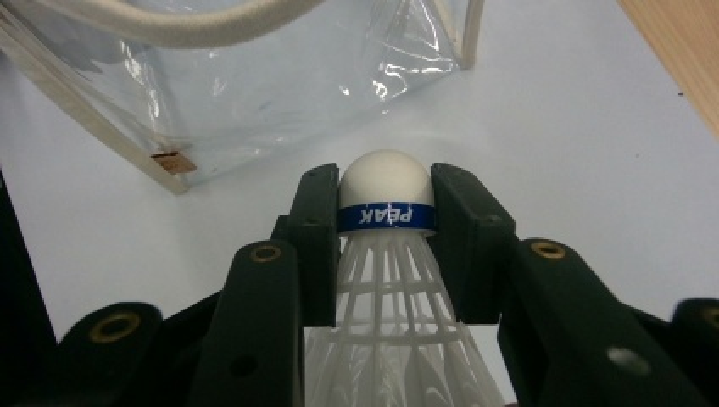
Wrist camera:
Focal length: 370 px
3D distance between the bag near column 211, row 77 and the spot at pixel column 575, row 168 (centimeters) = 28.6
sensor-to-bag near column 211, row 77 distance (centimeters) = 29.6
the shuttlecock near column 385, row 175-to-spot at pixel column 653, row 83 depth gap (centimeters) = 16.3
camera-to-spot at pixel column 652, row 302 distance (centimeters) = 24.4
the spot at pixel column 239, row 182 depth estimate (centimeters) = 28.2
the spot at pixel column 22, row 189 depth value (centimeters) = 29.8
